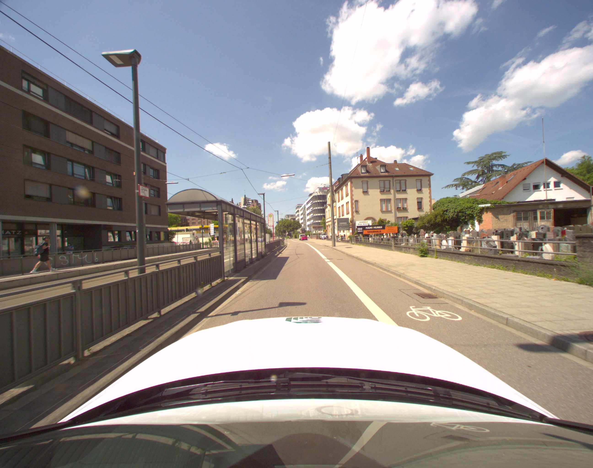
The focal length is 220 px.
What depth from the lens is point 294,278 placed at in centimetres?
795

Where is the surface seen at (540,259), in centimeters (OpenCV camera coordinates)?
(661, 72, 610)

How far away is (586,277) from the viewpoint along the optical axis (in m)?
4.91

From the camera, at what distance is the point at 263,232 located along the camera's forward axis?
1529 centimetres

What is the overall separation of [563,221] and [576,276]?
2830cm

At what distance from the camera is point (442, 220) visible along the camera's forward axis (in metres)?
25.8

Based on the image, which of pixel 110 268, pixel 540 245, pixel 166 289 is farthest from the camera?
pixel 110 268

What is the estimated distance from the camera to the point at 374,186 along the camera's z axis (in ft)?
130

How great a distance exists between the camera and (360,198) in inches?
1552

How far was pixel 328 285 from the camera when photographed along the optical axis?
667 cm

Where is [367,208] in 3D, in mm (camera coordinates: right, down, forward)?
(11952, -4242, 39474)

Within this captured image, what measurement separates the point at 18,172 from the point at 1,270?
46.9ft

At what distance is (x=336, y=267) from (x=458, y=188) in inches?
3311

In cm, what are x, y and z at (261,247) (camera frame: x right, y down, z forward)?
(-247, 90, 1385)

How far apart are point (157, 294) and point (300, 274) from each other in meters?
5.27

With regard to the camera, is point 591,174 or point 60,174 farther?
point 591,174

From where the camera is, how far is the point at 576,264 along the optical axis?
5.11m

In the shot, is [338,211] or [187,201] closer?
[187,201]

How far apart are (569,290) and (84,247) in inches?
1464

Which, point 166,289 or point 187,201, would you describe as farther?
point 187,201

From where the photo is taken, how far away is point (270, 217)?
23.2m

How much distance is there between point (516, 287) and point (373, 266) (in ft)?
18.0

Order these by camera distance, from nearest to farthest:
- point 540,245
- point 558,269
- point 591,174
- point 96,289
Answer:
point 96,289, point 558,269, point 540,245, point 591,174
